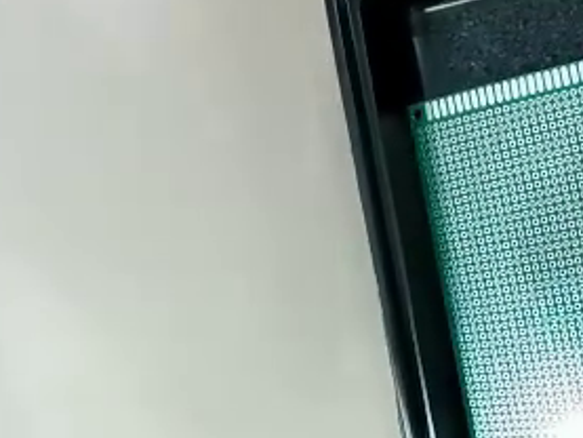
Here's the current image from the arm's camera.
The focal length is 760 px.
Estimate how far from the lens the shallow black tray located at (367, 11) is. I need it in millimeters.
214 millimeters

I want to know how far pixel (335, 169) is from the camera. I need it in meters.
0.251 meters

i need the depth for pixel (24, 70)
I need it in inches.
13.6 inches

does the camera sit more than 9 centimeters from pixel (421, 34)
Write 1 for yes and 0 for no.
1

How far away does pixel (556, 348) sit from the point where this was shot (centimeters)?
20.4 centimeters

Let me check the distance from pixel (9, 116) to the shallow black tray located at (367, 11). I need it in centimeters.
21.4 centimeters

